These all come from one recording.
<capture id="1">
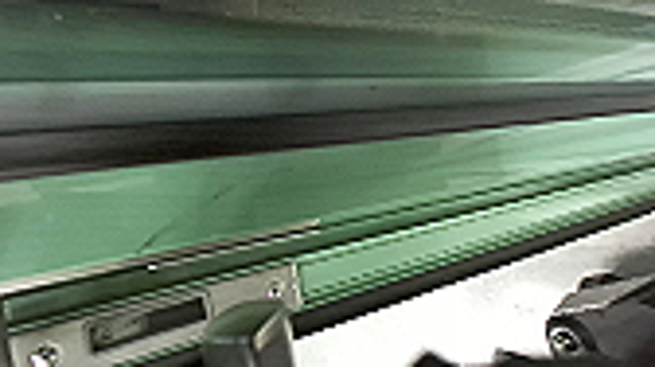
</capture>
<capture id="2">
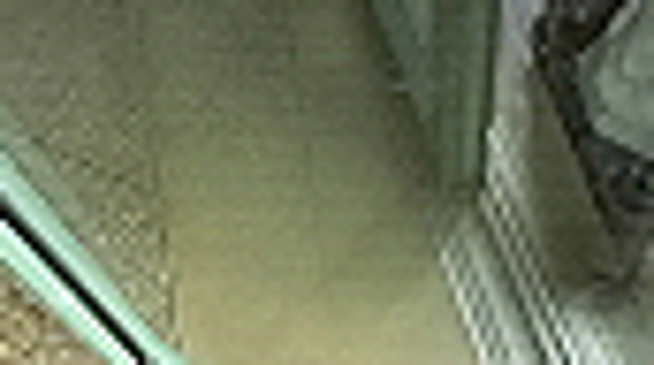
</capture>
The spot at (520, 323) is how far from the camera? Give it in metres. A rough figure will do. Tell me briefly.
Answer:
I'd estimate 1.21 m.
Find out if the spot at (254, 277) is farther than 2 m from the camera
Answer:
Nope.
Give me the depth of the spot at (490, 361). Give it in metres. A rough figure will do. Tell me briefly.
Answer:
That's 1.21 m.
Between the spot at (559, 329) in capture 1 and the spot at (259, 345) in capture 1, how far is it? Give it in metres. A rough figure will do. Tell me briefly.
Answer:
Around 0.87 m.
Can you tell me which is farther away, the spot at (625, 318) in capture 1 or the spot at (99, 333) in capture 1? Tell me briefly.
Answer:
The spot at (625, 318) in capture 1, by depth.
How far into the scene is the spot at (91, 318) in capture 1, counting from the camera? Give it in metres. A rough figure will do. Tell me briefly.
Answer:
It's about 0.21 m away.
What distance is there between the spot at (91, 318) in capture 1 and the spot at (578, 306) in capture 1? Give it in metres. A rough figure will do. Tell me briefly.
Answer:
I get 0.89 m.
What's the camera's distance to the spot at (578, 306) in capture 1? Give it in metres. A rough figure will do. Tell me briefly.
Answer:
Looks like 0.75 m.
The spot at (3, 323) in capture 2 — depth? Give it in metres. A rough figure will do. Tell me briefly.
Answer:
Roughly 1.33 m.
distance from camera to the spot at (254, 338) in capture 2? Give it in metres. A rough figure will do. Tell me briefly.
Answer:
The spot at (254, 338) in capture 2 sits about 1.24 m away.
